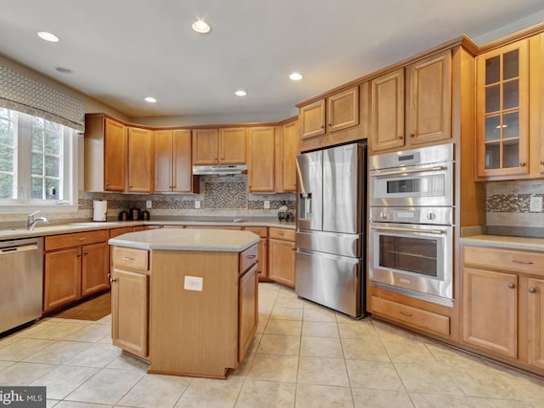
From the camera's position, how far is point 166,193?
4.65m

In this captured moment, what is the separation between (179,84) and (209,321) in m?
2.95

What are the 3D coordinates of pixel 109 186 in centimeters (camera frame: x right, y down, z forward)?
(-226, -24, 398)

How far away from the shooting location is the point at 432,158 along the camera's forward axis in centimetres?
215

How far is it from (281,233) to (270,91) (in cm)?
192

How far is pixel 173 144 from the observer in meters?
4.47

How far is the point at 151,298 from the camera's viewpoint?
6.04 feet

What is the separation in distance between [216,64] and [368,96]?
1.63 metres

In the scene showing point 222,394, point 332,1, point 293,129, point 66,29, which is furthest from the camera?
point 293,129

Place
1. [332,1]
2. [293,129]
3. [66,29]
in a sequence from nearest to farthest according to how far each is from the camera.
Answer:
[332,1]
[66,29]
[293,129]

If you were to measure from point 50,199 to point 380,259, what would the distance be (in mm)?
3919

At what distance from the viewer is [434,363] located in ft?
6.21

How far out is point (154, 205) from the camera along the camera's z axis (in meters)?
4.85

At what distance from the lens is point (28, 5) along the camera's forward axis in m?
2.18

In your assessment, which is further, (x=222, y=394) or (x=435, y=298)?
(x=435, y=298)

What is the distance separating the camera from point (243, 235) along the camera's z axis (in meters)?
2.17

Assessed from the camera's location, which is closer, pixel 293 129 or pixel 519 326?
pixel 519 326

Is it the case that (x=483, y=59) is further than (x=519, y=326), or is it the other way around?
(x=483, y=59)

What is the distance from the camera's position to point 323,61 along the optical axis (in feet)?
9.41

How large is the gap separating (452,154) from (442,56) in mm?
788

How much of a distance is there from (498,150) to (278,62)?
2185 mm

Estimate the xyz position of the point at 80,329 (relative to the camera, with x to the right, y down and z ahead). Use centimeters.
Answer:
(-170, 112, 256)

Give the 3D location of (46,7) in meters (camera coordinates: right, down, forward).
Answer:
(-1.71, -1.50, 2.19)
